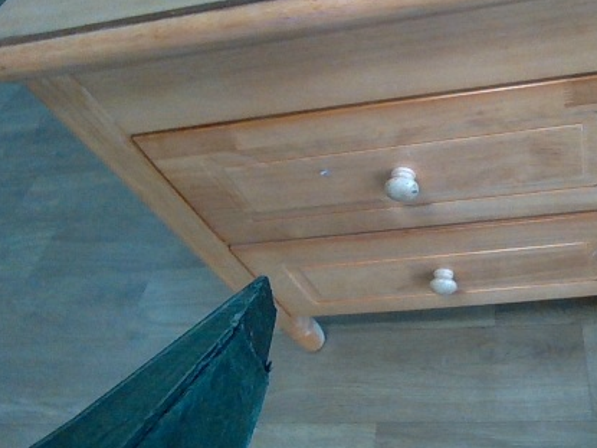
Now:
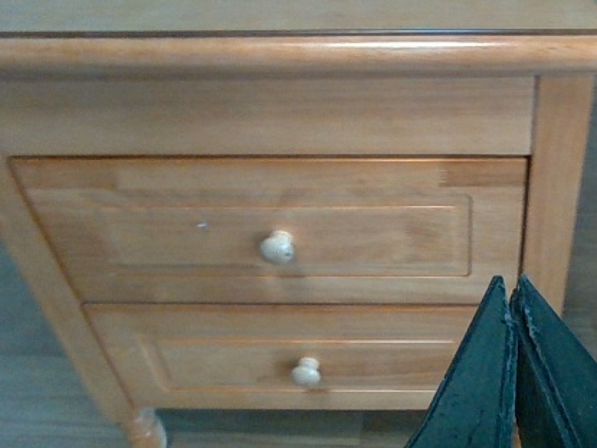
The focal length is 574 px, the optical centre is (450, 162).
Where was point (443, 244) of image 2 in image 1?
[571, 160]
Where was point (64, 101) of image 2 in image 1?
[167, 79]
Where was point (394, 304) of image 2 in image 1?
[523, 217]
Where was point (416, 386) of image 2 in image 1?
[548, 281]
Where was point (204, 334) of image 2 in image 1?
[343, 259]
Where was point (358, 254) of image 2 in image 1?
[483, 178]
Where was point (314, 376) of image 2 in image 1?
[451, 285]
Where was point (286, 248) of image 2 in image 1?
[412, 186]
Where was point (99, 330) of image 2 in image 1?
[249, 264]
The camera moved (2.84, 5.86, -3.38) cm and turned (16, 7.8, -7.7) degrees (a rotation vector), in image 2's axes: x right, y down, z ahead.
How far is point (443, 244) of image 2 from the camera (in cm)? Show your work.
Same point in image 1: (571, 160)
Lens distortion: small
Without the rotation = (571, 160) rotated by (-16, -7.8, 7.7) degrees = (482, 334)
Shift in y = 334 - 244 = 90 px
Pixels from centre = 334 - 162 = 172 px
Depth = (focal length * move down - pixels from centre * move ahead) / shift = (574 * 5.86 - 172 * (-3.38)) / 90 = (3363.64 - (-581.36)) / 90 = 3945 / 90 = 43.8 cm
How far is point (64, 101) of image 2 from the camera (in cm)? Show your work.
Same point in image 1: (167, 79)
Lens distortion: small
Without the rotation = (167, 79) rotated by (-16, -7.8, 7.7) degrees = (70, 194)
Shift in y = 194 - 101 = 93 px
Pixels from centre = 194 - 162 = 32 px
Depth = (focal length * move down - pixels from centre * move ahead) / shift = (574 * 5.86 - 32 * (-3.38)) / 93 = (3363.64 - (-108.16)) / 93 = 3471.8 / 93 = 37.3 cm
